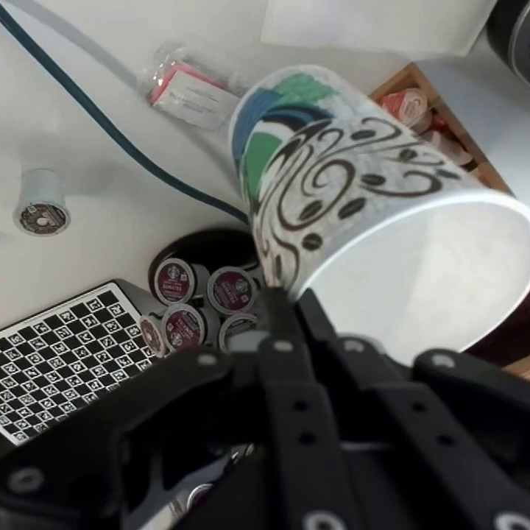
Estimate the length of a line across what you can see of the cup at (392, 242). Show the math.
True size: about 12.6 cm
Opposite edges: (229, 129), (503, 319)
Size in the image = sqrt((503 - 229)^2 + (319 - 129)^2) = 333 px
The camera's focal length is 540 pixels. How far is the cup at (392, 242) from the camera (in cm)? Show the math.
Depth = focal length * true size / size in the image = 540 * 12.6 / 333 = 20.4 cm
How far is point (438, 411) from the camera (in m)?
0.096
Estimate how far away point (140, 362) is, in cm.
72.7
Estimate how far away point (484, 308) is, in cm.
18.8
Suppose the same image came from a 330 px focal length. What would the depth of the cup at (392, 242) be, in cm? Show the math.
Depth = focal length * true size / size in the image = 330 * 12.6 / 333 = 12.5 cm
